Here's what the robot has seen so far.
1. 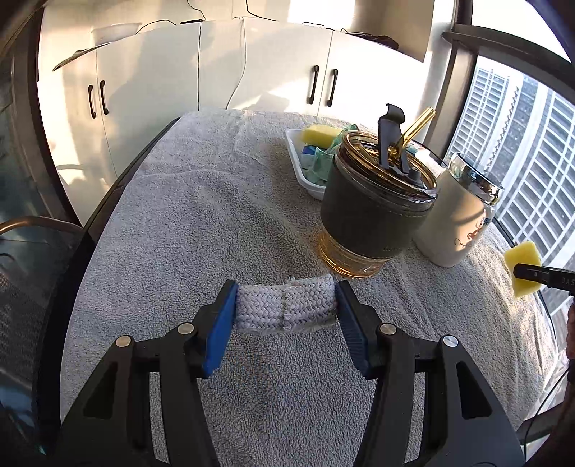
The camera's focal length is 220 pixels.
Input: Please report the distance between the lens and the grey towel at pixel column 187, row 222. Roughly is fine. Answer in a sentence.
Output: Relative to the camera, the grey towel at pixel column 187, row 222 sits at a depth of 22 cm.
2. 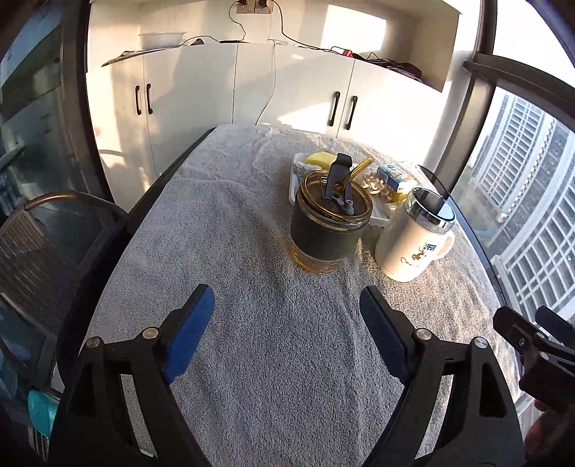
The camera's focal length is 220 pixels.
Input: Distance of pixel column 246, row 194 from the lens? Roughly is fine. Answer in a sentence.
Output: Seen from the camera, pixel column 246, row 194 lies at a depth of 38 cm.
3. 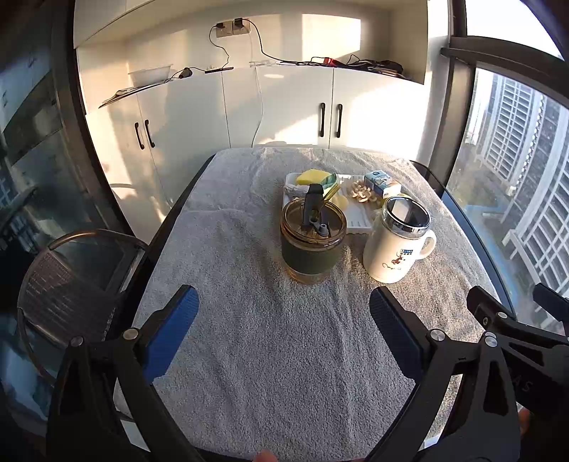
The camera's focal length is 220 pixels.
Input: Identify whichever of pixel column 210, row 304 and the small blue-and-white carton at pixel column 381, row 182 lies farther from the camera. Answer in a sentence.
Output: Depth comparison of pixel column 210, row 304 and the small blue-and-white carton at pixel column 381, row 182: the farther is the small blue-and-white carton at pixel column 381, row 182.
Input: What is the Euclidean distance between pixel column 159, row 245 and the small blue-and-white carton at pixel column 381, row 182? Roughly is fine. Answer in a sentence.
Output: The vector from pixel column 159, row 245 to the small blue-and-white carton at pixel column 381, row 182 has a length of 48 cm.
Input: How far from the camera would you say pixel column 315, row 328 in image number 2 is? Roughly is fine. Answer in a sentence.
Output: The photo places pixel column 315, row 328 in image number 2 at a depth of 23 cm.
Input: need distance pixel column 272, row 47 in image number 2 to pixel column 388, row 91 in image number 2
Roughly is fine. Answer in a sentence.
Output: A string stretched from pixel column 272, row 47 in image number 2 to pixel column 388, row 91 in image number 2 would measure 41 cm.
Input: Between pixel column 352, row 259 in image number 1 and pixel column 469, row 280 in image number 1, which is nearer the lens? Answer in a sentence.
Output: Between pixel column 469, row 280 in image number 1 and pixel column 352, row 259 in image number 1, the one more in the foreground is pixel column 352, row 259 in image number 1.
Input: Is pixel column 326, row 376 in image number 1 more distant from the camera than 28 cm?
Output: no
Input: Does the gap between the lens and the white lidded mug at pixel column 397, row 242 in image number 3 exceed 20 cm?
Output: yes
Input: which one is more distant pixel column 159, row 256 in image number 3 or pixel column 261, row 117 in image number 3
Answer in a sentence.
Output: Comparing how far pixel column 159, row 256 in image number 3 and pixel column 261, row 117 in image number 3 are from the camera, the farther is pixel column 261, row 117 in image number 3.
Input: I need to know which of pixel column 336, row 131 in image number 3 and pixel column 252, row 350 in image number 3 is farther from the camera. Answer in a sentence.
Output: Out of pixel column 336, row 131 in image number 3 and pixel column 252, row 350 in image number 3, the one further from the camera is pixel column 336, row 131 in image number 3.
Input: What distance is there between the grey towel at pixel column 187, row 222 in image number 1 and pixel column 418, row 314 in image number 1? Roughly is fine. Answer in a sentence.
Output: The grey towel at pixel column 187, row 222 in image number 1 and pixel column 418, row 314 in image number 1 sit about 25 cm from each other.
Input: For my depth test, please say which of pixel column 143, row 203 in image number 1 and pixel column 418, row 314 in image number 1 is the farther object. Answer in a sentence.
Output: Comparing pixel column 143, row 203 in image number 1 with pixel column 418, row 314 in image number 1, the object at greater depth is pixel column 143, row 203 in image number 1.
